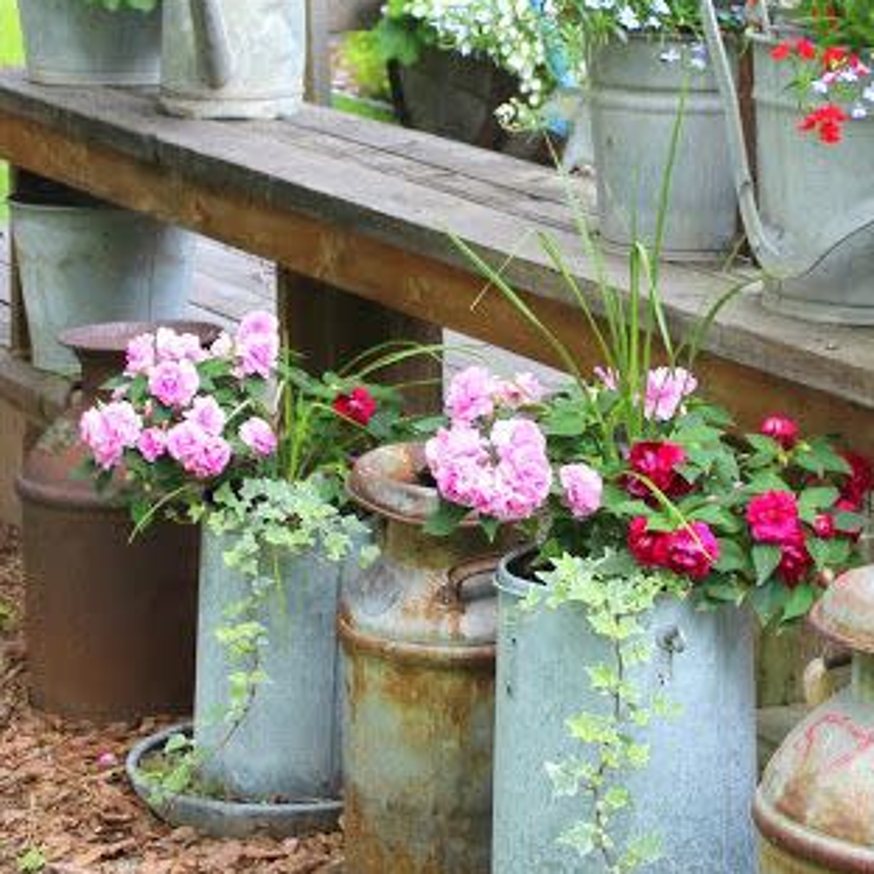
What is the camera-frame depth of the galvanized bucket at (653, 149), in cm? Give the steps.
Opposite edges: (648, 36), (671, 261)
True size across the line of sight ~ 28.4 cm
Apparent size = sqrt((671 - 648)**2 + (261 - 36)**2) = 226 px
Focal length ~ 5370 px
Depth = focal length * true size / apparent size = 5370 * 28.4 / 226 = 674.8 cm
